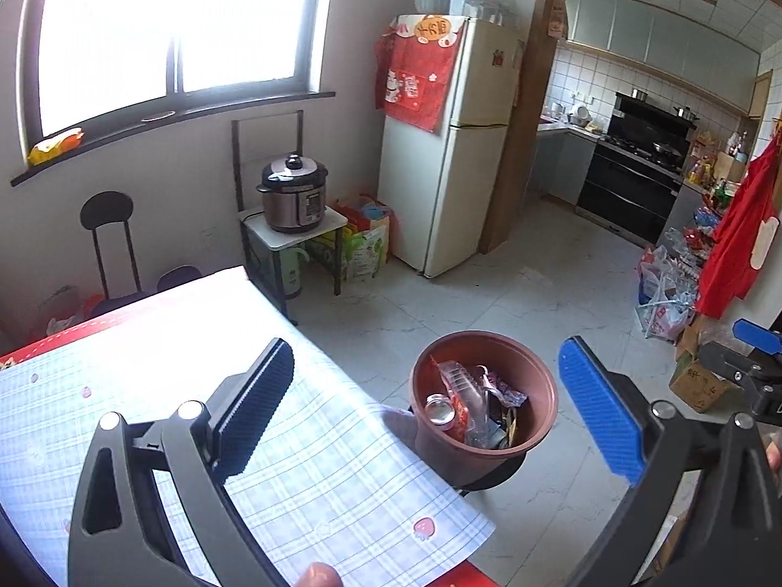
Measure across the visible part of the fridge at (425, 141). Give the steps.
Real span ~ 65.5 cm
Endpoints: (384, 131), (500, 159)
Span in the image = sqrt((500 - 384)**2 + (159 - 131)**2) = 119 px
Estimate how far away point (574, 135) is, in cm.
284.1
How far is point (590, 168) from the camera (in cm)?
286.6
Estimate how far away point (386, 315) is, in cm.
160.1
